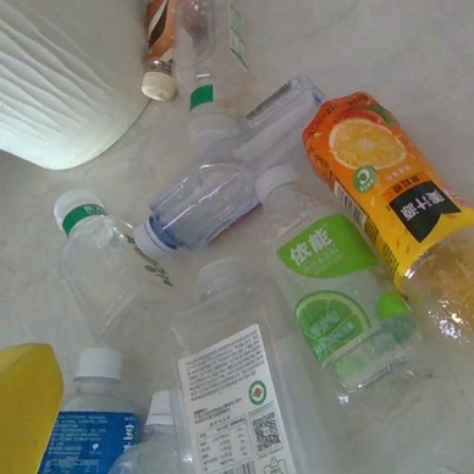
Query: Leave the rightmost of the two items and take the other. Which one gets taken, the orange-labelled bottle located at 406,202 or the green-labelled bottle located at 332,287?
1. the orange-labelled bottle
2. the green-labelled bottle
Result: 2.
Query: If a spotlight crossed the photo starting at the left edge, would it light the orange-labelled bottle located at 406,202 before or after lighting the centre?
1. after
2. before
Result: 1.
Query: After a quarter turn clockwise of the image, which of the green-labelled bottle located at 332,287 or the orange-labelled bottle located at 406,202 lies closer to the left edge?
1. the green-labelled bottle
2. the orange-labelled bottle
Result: 1.
